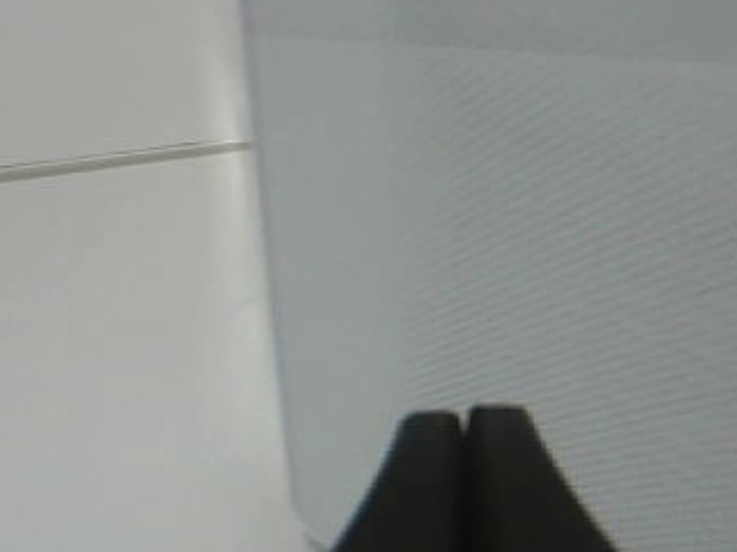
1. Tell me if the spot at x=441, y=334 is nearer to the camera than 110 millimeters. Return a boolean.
False
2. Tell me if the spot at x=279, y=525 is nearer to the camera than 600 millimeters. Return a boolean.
True
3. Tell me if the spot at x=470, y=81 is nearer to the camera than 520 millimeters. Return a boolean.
True
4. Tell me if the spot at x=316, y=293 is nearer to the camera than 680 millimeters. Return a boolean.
True
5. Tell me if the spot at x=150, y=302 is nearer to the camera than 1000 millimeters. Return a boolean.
True
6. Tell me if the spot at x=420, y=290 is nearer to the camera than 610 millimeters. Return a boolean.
True
